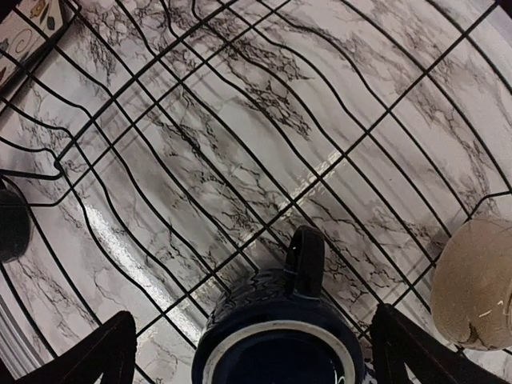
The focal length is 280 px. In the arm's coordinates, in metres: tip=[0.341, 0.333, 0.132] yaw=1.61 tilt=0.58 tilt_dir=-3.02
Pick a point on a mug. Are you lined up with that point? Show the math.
Mug: pixel (281, 328)
Spot straight below the gripper: (253, 318)
Error right in the picture ≈ 0.012 m
Error up in the picture ≈ -0.003 m
Picture right, in the arm's axes = (cos(yaw), sin(yaw)) = (cos(1.61), sin(1.61)) = (-0.039, 0.999)
Picture up, in the arm's axes = (-sin(yaw), cos(yaw)) = (-0.999, -0.039)
Move = error right × picture right + error up × picture up = 0.012 × (-0.039, 0.999) + (-0.003) × (-0.999, -0.039) = (0.003, 0.012) m
Goal = tip + move = (0.341, 0.333) + (0.003, 0.012) = (0.344, 0.345) m
Length of the move = √(0.003² + 0.012²) = 0.012 m
Lined up (within 0.02 m)? 0.012 < 0.02, so yes
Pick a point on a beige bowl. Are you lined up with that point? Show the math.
Beige bowl: pixel (472, 288)
Spot straight below the gripper: (253, 318)
Error right in the picture ≈ 0.150 m
Error up in the picture ≈ -0.011 m (as if seen from straight overhead; perspective puts the point's pixel above the landing spot)
Picture right, in the arm's axes = (cos(yaw), sin(yaw)) = (cos(1.61), sin(1.61)) = (-0.039, 0.999)
Picture up, in the arm's axes = (-sin(yaw), cos(yaw)) = (-0.999, -0.039)
Move = error right × picture right + error up × picture up = 0.150 × (-0.039, 0.999) + (-0.011) × (-0.999, -0.039) = (0.005, 0.150) m
Goal = tip + move = (0.341, 0.333) + (0.005, 0.150) = (0.346, 0.483) m
Length of the move = √(0.005² + 0.150²) = 0.150 m
Lined up (within 0.02 m)? 0.150 ≥ 0.02, so no
